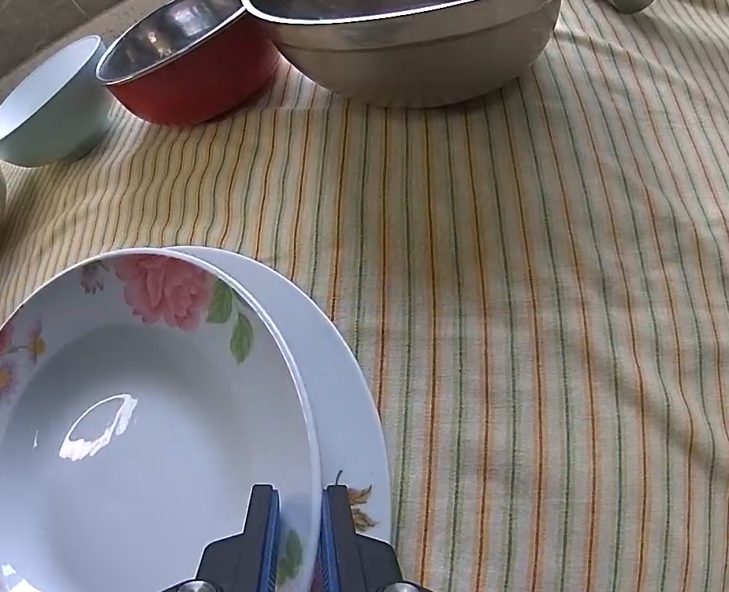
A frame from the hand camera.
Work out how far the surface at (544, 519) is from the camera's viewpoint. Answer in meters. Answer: 0.137 m
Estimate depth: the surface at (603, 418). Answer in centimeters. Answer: 14.6 cm
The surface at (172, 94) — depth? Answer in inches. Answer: 8.7 in
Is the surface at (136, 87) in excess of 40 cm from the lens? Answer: no
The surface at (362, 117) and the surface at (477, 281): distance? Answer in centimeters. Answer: 10.2 cm
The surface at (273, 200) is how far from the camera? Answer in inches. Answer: 8.5 in
